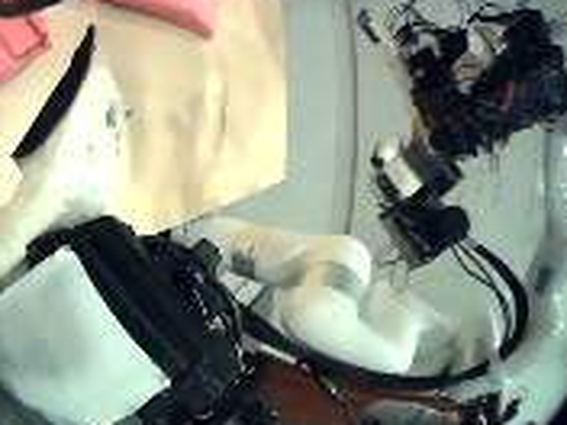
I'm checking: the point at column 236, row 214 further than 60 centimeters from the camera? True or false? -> true
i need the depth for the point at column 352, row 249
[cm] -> 36.2 centimeters
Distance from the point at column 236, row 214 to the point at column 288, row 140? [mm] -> 527 millimeters
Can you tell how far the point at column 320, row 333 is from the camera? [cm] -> 28.8 centimeters
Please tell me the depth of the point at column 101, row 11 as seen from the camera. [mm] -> 157 millimeters
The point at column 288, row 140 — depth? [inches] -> 45.9 inches
